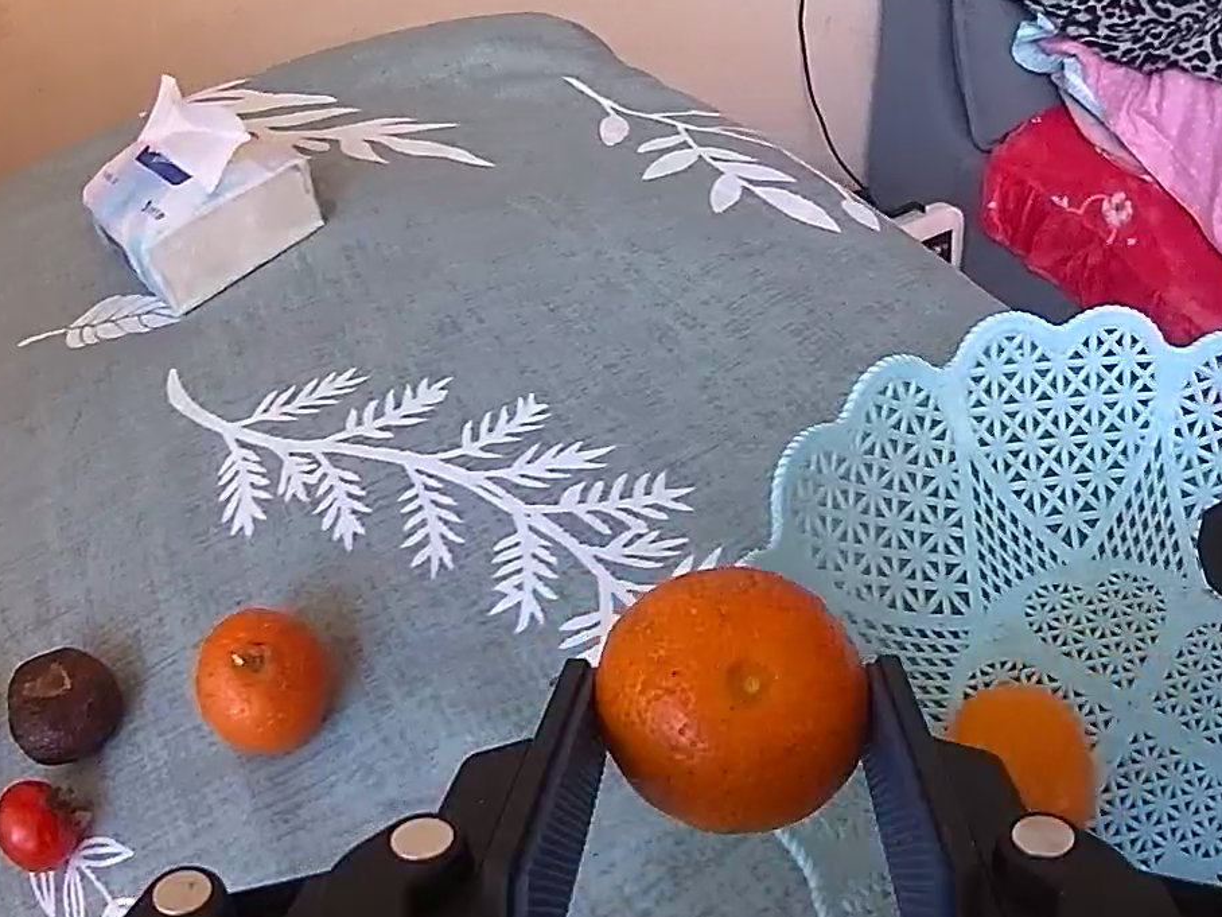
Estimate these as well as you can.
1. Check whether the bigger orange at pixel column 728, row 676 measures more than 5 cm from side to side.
no
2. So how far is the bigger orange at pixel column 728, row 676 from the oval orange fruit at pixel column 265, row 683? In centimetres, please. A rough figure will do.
14 cm
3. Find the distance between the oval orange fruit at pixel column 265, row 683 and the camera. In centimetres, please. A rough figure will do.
18 cm
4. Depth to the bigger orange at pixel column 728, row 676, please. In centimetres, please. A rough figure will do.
11 cm
